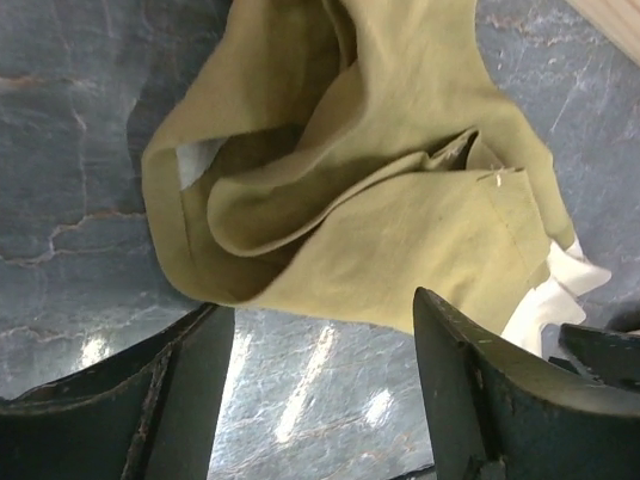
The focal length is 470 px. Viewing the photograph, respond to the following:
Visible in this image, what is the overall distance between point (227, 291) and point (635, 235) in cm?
29.7

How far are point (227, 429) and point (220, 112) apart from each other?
0.133m

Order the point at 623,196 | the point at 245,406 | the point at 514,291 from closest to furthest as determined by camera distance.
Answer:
1. the point at 245,406
2. the point at 514,291
3. the point at 623,196

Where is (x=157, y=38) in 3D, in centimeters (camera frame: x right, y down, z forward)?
(-3.6, -4.5, 10.4)

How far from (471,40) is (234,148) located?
0.255 ft

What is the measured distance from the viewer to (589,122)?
21.2cm

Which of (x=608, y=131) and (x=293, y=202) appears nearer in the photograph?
(x=293, y=202)

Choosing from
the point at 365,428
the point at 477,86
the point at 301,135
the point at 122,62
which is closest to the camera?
the point at 122,62

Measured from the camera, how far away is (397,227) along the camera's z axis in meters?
0.156

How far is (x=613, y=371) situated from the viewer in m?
0.217

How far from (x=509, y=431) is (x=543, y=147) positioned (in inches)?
5.13

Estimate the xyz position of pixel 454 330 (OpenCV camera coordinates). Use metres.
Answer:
(0.031, 0.021, 0.109)

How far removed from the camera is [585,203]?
0.249 m

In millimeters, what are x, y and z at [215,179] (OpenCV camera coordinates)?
(-28, -16, 124)

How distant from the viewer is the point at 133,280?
0.130m

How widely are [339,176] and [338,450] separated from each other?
16.2 cm

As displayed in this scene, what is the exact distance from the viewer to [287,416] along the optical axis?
0.659 ft

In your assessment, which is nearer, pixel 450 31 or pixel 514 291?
pixel 450 31

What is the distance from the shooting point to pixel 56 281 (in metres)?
0.119

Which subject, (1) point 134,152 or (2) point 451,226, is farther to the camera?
(2) point 451,226

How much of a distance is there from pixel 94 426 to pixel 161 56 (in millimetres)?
80

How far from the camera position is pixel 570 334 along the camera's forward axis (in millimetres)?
231

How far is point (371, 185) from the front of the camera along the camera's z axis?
145 mm
